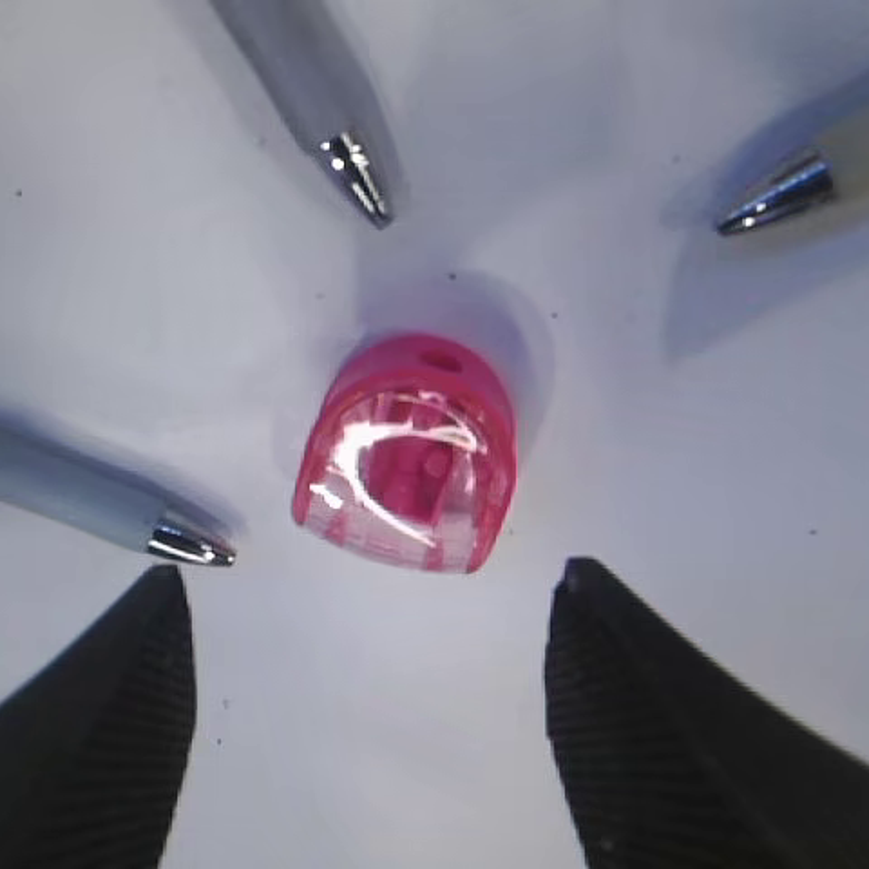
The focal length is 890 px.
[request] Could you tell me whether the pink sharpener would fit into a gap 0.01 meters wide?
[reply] no
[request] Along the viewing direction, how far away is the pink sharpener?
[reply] 0.150 meters
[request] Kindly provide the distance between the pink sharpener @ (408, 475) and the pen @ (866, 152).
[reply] 0.083 meters
